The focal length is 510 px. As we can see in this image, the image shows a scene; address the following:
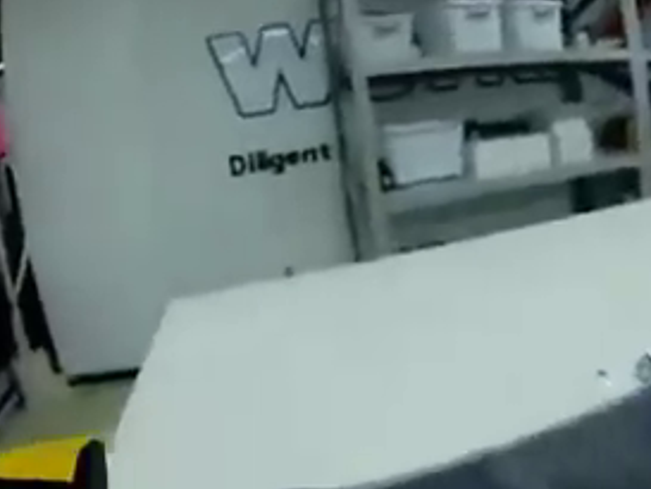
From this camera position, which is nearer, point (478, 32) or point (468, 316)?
point (468, 316)

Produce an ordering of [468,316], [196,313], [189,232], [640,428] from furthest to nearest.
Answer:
[189,232]
[196,313]
[468,316]
[640,428]

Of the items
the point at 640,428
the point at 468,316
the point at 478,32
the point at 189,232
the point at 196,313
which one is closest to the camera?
the point at 640,428

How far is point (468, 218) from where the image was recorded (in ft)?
8.961

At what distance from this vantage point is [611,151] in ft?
8.337

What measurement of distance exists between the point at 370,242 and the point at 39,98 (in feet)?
6.029

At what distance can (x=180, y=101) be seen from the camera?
7.875 feet

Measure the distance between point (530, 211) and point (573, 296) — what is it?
236.6cm

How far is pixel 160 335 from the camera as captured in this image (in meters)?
0.764

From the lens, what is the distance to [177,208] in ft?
8.106

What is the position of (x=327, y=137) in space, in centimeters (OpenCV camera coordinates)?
(0.7, -54.8, 257.6)

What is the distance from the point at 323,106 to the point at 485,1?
3.225 ft

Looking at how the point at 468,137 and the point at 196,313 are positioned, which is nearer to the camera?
the point at 196,313

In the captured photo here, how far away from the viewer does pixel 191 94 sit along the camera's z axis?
7.898 feet

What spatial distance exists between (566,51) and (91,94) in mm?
2257

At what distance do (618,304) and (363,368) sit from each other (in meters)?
0.331

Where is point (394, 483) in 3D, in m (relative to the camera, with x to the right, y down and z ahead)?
(0.048, 0.180, 0.352)

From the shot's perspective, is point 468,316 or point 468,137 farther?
point 468,137

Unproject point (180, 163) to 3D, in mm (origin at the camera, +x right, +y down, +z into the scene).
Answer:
(-728, -393, 2444)

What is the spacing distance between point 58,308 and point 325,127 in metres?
1.655

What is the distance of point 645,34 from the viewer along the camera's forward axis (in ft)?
8.067

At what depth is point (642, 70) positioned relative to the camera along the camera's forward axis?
2.123 m

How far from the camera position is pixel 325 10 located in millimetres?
2433
